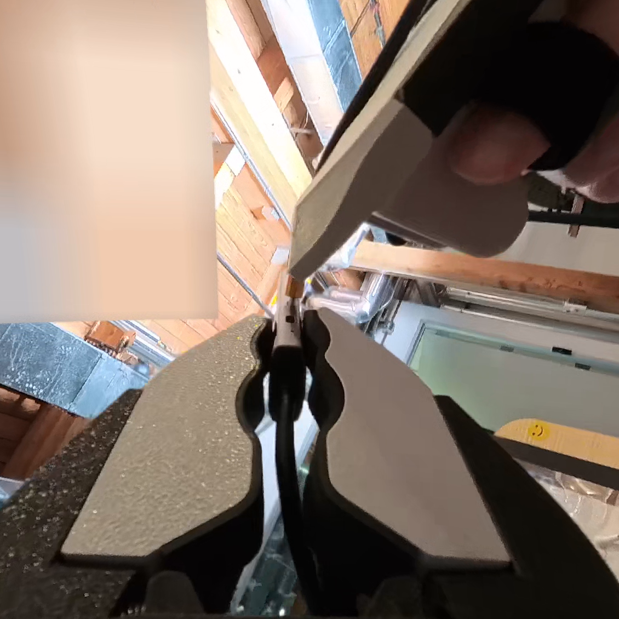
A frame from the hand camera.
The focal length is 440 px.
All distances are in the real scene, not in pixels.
Going straight from pixel (x=282, y=40) to pixel (x=602, y=219) covers 77.5 inches.
From where the picture was taken, pixel (x=393, y=56) is about 6.4 inches away.
A string stretched from pixel (x=322, y=529) to pixel (x=476, y=178) would measure 3.8 inches.
Depth-wise, of pixel (x=282, y=40) and pixel (x=602, y=219), the nearer is pixel (x=602, y=219).
Between pixel (x=361, y=105) and pixel (x=322, y=529), the one that lies farther from the camera is pixel (x=361, y=105).
The Euclidean distance from pixel (x=615, y=406) to pixel (x=393, y=56) measures 183.0 inches.
Depth comparison of pixel (x=615, y=406) and pixel (x=476, y=178): the farther is pixel (x=615, y=406).
